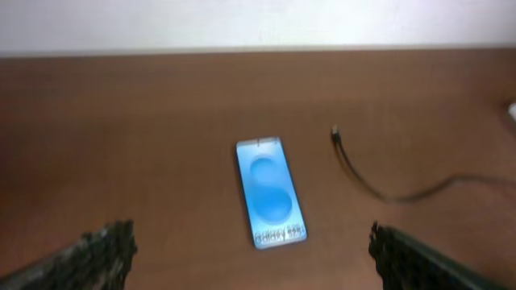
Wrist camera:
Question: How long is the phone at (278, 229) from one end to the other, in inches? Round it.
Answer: about 6 inches

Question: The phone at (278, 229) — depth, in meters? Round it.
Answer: about 0.35 meters

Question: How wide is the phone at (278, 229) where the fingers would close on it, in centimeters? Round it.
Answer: about 7 centimeters

